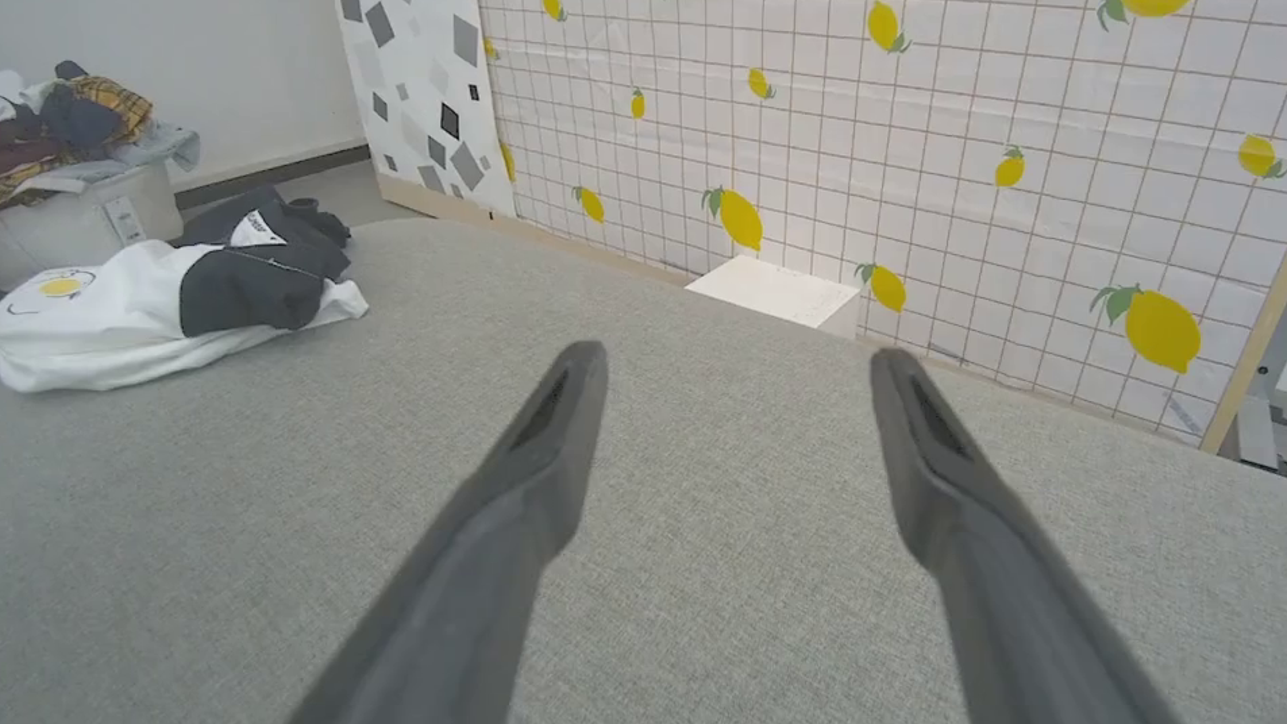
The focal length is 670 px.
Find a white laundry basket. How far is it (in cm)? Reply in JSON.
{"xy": [62, 233], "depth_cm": 112.8}
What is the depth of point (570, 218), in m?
1.264
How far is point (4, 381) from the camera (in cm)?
40.8
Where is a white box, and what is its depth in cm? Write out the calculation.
Location: (806, 300)
Edge pixels: (712, 271), (858, 315)
Apparent size = √((858 − 712)² + (315 − 271)²) = 152 px
Actual size ≈ 22.2 cm
Distance from the camera = focal length × actual size / apparent size = 670 × 22.2 / 152 = 97.9 cm
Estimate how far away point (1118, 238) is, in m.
0.718
